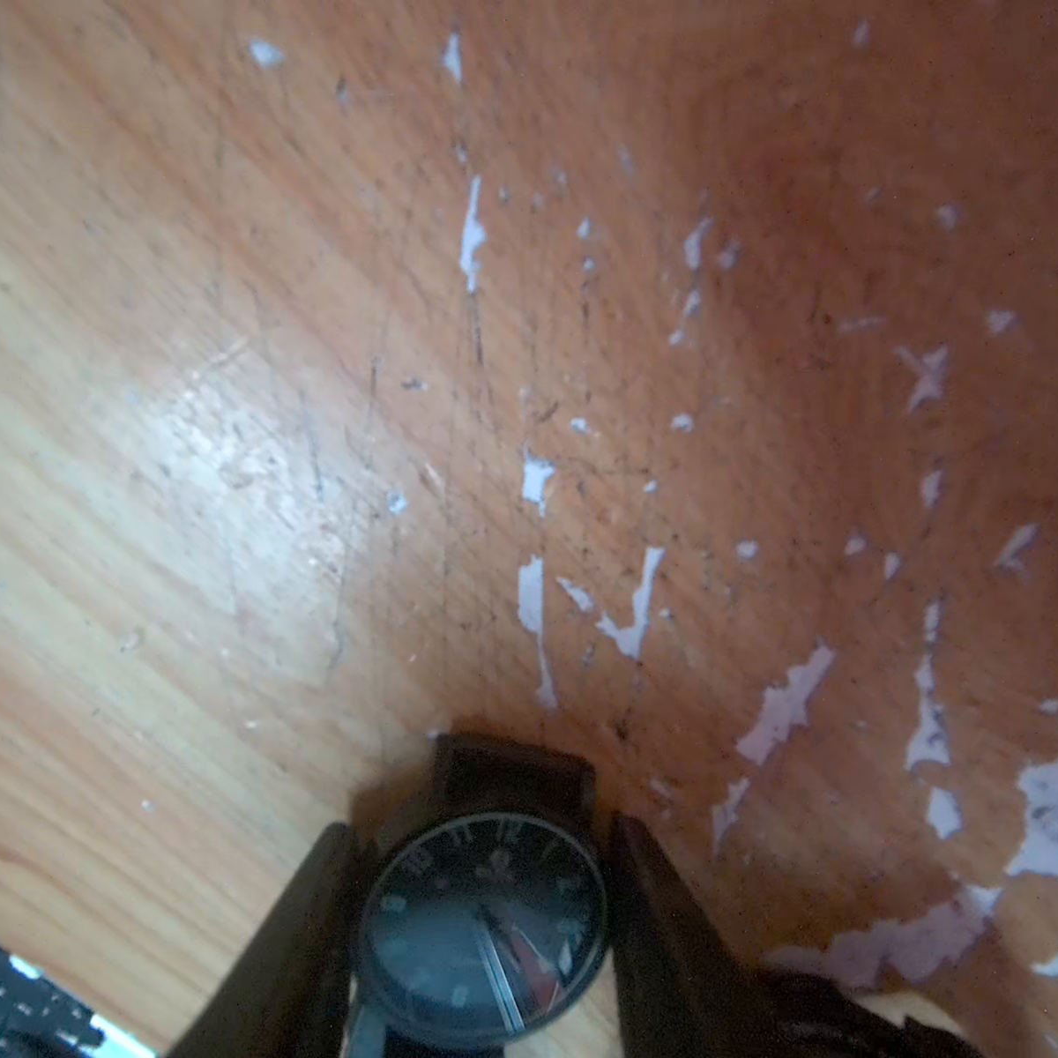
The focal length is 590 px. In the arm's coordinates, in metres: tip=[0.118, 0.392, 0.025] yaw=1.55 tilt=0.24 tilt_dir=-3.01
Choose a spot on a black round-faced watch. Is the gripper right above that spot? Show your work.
Black round-faced watch: at (443, 923)
Where the gripper would land: (490, 854)
Gap right in the image: about -0.006 m
Gap up in the image: about 0.001 m
Image right, in the arm's axes = (cos(yaw), sin(yaw)) = (cos(1.55), sin(1.55)) = (0.021, 1.000)
Image up, in the arm's axes = (-sin(yaw), cos(yaw)) = (-1.000, 0.021)
Move = gap right * image right + gap up * image up = -0.006 * (0.021, 1.000) + 0.001 * (-1.000, 0.021) = (-0.001, -0.006) m
Goal = tip + move = (0.118, 0.392) + (-0.001, -0.006) = (0.117, 0.386) m
Distance to move = sqrt((-0.001)^2 + (-0.006)^2) = 0.006 m
Lined up (within 0.02 m)? 0.006 < 0.02, so yes
